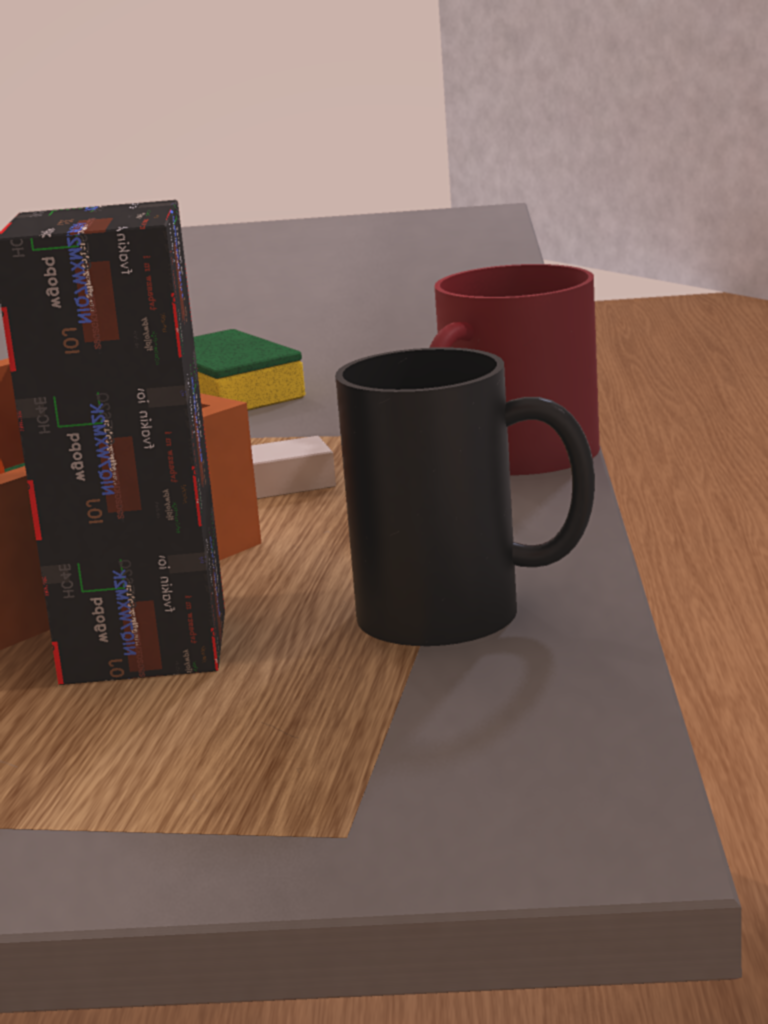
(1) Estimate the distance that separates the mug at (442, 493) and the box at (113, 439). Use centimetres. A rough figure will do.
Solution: approximately 14 cm
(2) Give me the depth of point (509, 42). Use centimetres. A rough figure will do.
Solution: approximately 590 cm
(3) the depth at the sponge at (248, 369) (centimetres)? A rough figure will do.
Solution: approximately 110 cm
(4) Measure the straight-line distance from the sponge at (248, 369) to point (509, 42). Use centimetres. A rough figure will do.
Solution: approximately 506 cm
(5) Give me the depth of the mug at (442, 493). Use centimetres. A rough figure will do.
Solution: approximately 71 cm
